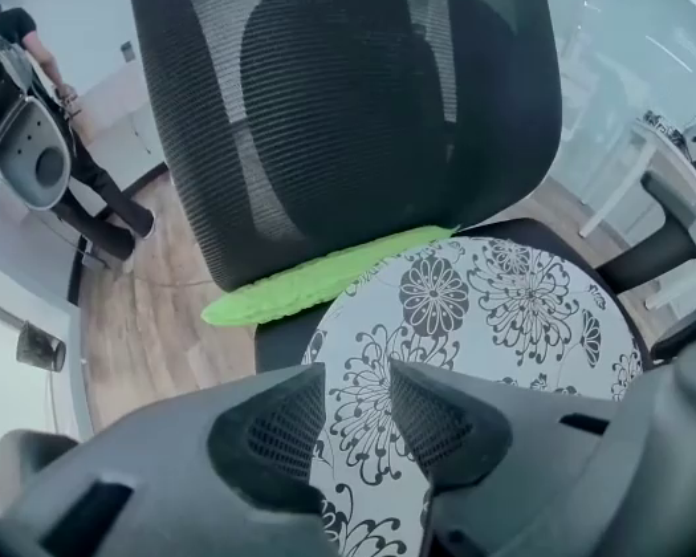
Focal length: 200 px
Please tell me whether the spot at <382, 263> or the spot at <394, 159> is farther from the camera. Return JSON.
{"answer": "spot at <382, 263>"}

Is the spot at <492, 263> farther from the camera than the spot at <422, 162>, or is it the other way around? Return JSON.
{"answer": "spot at <492, 263>"}

What depth does the camera see the spot at <357, 211> at? Measure in cm. Return JSON.
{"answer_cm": 18.6}

Can you tell how far the spot at <471, 297> is from the camera? Measure in cm. Return JSON.
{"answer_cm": 19.5}

If I'm looking through this camera, how far away is the spot at <522, 296>? Measure in cm. Return JSON.
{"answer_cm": 18.7}

What is the direct line distance between the spot at <492, 263> and the spot at <382, 263>? Measure in cm. Return JSON.
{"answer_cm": 14.0}

Judging from the image, how far is the spot at <471, 297> from the spot at <522, 296>? Measure in cm. Return JSON.
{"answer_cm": 7.0}

